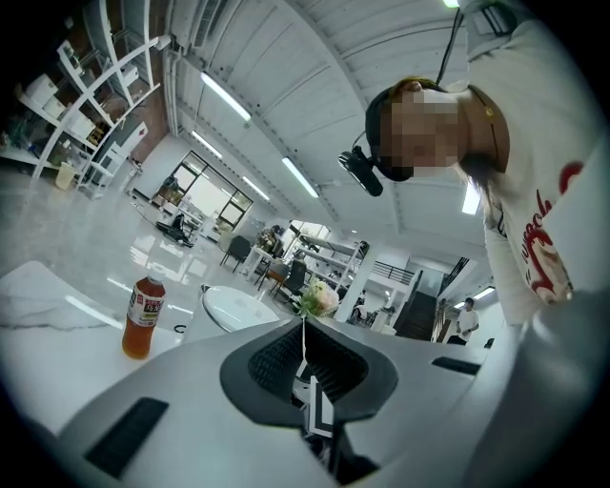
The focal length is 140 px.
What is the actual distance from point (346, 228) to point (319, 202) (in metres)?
1.16

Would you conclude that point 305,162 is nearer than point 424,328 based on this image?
Yes

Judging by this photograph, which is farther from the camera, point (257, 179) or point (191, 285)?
point (257, 179)

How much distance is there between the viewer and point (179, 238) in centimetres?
251.0

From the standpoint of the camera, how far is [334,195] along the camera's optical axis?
146.79 inches

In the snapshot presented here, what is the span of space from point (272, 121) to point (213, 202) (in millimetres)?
3849

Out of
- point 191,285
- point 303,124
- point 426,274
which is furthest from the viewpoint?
point 426,274

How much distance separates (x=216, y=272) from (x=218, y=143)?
148.39 inches

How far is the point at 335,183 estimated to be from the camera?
9.142ft

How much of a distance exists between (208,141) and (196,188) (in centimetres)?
179.2

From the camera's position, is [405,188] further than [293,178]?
No

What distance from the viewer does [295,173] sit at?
9.921ft

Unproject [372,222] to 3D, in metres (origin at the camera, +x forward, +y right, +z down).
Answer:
(3.874, 1.975, -0.627)

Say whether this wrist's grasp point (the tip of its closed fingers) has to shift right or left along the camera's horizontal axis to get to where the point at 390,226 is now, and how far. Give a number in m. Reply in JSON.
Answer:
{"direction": "right", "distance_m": 2.294}

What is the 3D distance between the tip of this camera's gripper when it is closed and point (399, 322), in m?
6.17

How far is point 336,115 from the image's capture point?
1.72 m

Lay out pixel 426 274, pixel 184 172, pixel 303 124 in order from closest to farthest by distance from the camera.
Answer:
pixel 303 124, pixel 184 172, pixel 426 274

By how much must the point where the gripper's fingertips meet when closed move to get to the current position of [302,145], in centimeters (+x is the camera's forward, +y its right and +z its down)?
(252.2, -3.1, -211.7)

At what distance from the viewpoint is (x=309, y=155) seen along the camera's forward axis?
2.83m

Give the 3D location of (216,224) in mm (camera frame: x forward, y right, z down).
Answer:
(5051, -3383, -772)

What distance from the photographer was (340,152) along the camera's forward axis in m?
2.36

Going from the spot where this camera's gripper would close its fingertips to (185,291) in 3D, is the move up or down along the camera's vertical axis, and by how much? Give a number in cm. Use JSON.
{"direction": "down", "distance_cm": 48.1}

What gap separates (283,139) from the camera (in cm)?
268.9

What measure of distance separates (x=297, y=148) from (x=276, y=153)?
527 mm

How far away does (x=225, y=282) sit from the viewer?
231.1cm

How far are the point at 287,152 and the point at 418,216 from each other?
10.776 ft

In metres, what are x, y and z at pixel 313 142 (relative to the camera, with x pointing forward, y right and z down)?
(2.444, 0.182, -1.989)
